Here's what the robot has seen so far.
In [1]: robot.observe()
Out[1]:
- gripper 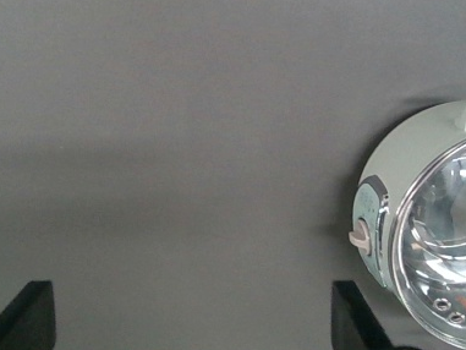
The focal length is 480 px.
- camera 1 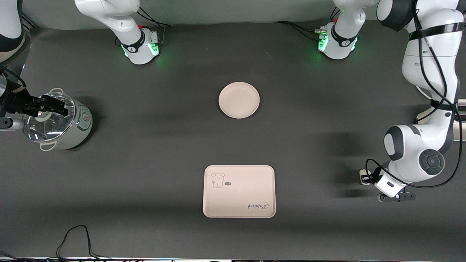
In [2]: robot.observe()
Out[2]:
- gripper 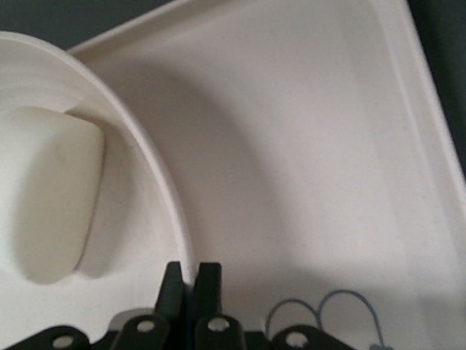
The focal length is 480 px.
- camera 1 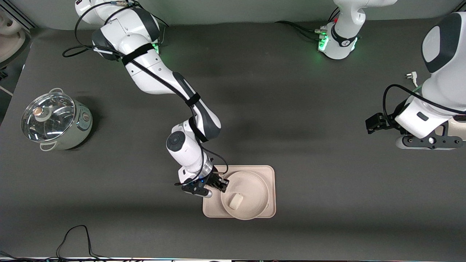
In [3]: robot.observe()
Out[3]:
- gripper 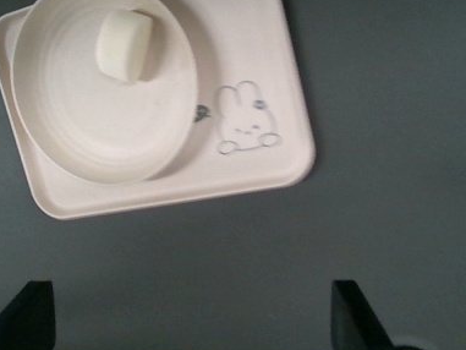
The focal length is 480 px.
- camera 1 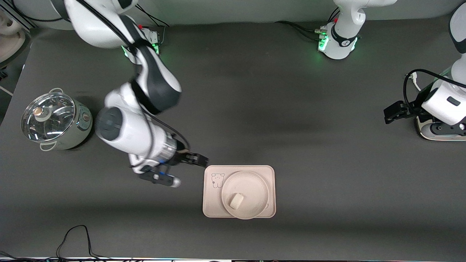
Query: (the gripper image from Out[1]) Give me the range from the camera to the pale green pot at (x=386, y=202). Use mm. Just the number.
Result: 494
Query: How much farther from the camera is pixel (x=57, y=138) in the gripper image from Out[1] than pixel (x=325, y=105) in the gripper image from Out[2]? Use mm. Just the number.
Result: 395
